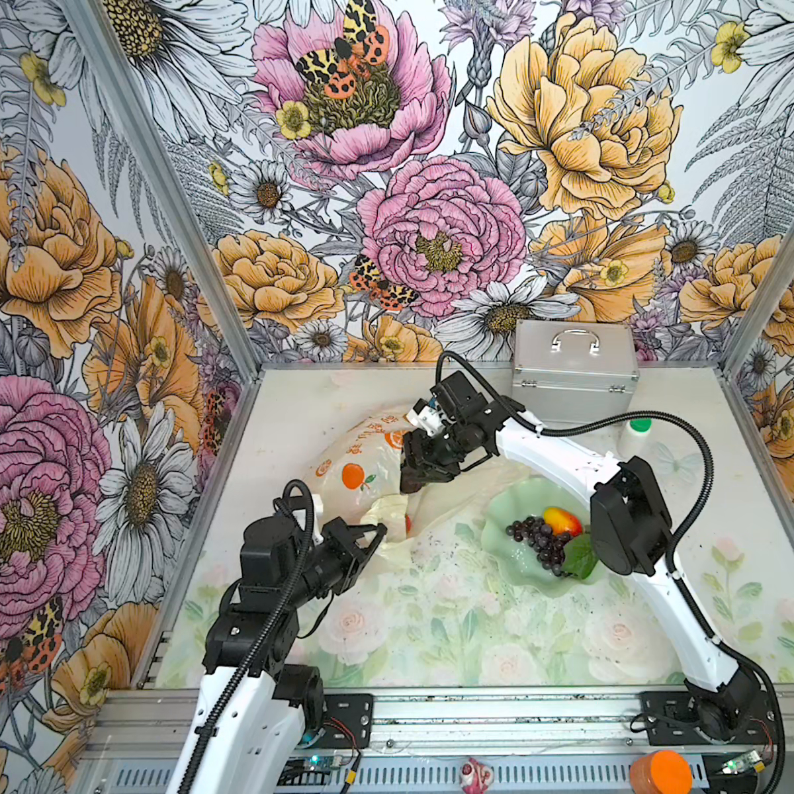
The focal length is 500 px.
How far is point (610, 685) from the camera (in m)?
0.792
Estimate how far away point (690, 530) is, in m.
0.595
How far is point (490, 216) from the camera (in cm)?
100.0
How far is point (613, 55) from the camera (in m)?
0.801
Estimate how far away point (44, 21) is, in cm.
67.5
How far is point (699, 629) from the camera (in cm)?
64.0
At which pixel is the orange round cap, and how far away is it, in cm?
(652, 772), 62.6 cm
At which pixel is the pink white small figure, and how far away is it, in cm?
(476, 777), 66.7 cm
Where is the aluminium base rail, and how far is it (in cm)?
(422, 739), 74.2 cm
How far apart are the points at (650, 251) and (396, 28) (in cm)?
62.0
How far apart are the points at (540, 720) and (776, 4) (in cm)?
113.6
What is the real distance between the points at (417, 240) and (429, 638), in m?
0.759
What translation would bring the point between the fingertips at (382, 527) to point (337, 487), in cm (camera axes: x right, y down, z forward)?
-8.5, -5.2, 5.7
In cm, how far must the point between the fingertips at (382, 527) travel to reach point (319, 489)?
13.6
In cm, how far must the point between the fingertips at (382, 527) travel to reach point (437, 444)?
16.3
